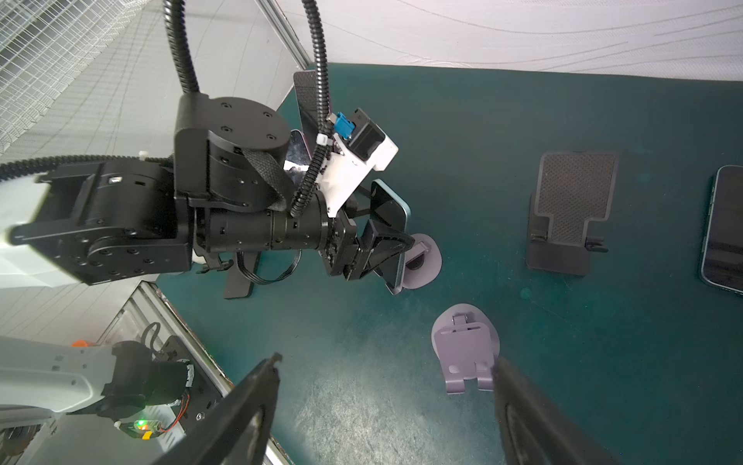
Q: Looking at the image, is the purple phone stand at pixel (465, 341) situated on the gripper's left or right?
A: Right, as far as I can tell.
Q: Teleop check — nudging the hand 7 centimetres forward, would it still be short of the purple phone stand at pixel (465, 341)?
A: Yes.
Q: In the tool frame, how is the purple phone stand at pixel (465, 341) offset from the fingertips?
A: Go 8.8 centimetres right, 14.4 centimetres down and 13.5 centimetres forward.
